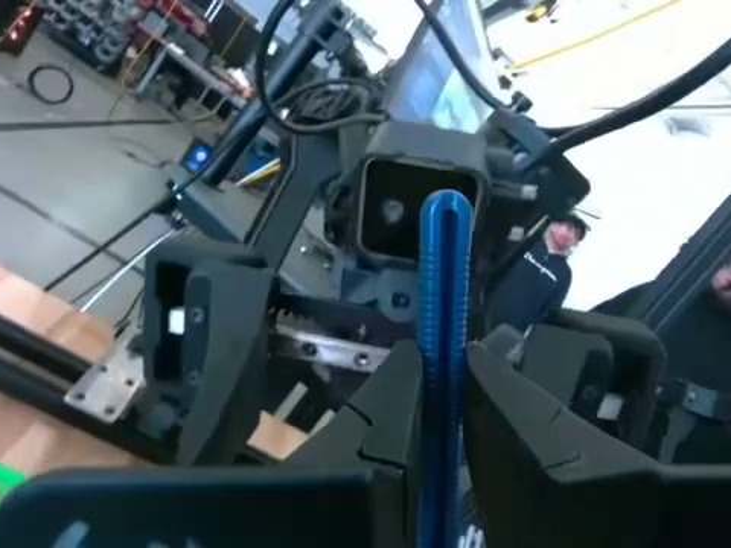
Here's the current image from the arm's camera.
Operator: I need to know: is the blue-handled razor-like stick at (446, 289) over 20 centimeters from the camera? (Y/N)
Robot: N
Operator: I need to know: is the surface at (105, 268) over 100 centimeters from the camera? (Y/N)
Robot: Y
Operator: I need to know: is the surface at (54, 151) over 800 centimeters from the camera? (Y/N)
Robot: N
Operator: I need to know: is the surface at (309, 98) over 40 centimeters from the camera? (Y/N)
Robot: Y
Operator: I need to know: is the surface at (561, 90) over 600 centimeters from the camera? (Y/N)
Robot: N
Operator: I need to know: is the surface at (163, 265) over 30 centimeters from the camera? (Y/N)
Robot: N
